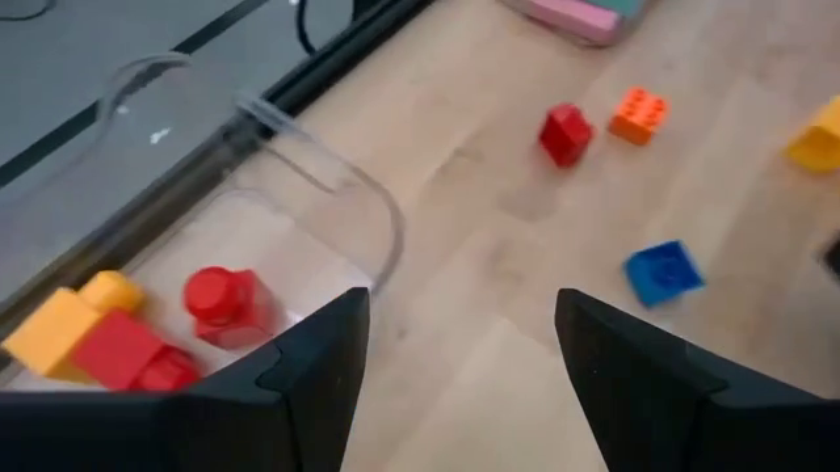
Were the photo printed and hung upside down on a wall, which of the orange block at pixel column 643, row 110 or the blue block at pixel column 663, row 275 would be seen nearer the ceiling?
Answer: the blue block
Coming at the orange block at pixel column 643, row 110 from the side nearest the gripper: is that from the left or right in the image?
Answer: left
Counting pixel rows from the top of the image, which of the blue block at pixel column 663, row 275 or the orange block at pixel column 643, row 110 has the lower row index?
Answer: the orange block
